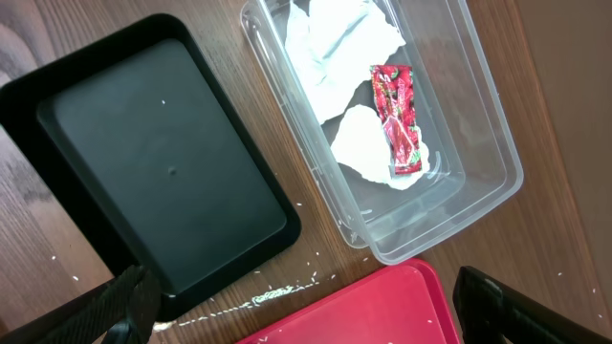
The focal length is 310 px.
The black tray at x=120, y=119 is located 31.9 cm from the end effector's fingertips.
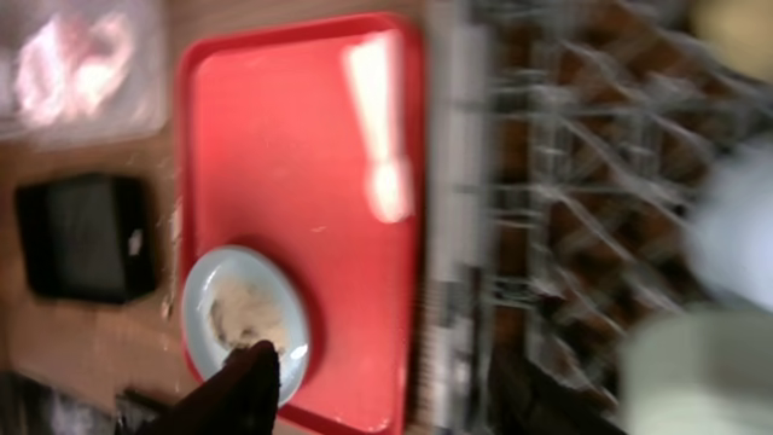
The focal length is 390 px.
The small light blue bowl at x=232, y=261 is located 38.5 cm from the end effector's fingertips.
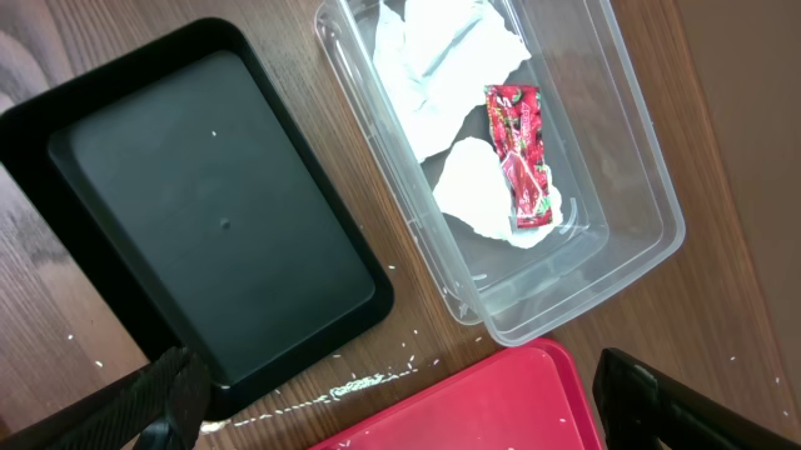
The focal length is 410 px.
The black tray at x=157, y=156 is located 31.9 cm from the end effector's fingertips.
